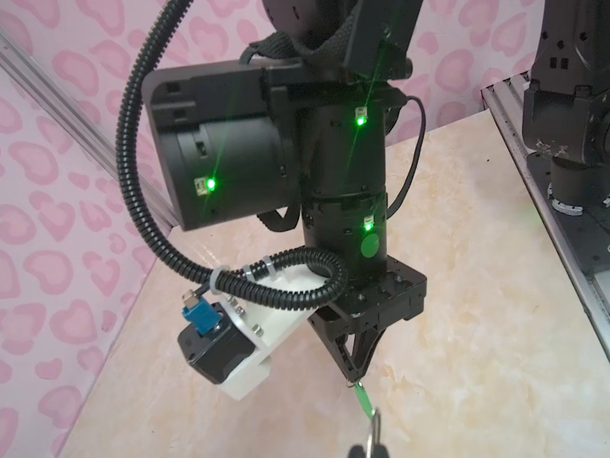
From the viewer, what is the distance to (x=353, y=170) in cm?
20.3

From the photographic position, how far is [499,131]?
541 mm

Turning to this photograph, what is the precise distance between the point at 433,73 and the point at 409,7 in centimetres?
54.2

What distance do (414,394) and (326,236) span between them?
21.4 centimetres

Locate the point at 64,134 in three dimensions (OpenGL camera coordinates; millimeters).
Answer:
(-435, 159, -772)

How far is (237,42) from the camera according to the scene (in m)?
0.666

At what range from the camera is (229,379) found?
21.1 centimetres

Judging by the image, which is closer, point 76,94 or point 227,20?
point 227,20

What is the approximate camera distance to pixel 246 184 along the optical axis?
18.3cm

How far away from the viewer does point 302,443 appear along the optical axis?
36.8cm

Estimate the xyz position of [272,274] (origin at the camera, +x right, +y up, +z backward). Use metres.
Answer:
(-0.018, -0.027, -0.227)

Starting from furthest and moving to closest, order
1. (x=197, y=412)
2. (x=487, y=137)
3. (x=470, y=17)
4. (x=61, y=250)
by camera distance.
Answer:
(x=61, y=250) > (x=470, y=17) > (x=487, y=137) > (x=197, y=412)

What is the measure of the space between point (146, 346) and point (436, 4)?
0.699m

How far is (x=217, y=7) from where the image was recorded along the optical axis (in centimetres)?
63.7

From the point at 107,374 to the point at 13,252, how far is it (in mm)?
225

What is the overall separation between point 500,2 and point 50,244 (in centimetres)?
83.1

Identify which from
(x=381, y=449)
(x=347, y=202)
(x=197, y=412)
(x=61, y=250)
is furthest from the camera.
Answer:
(x=61, y=250)

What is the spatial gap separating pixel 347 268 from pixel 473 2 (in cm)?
55.8

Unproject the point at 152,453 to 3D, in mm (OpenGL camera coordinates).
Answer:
(-186, -265, -467)

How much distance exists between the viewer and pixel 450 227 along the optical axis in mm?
463

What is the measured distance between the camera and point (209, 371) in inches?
8.15

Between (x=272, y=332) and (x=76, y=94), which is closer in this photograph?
(x=272, y=332)

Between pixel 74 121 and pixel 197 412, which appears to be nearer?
pixel 197 412
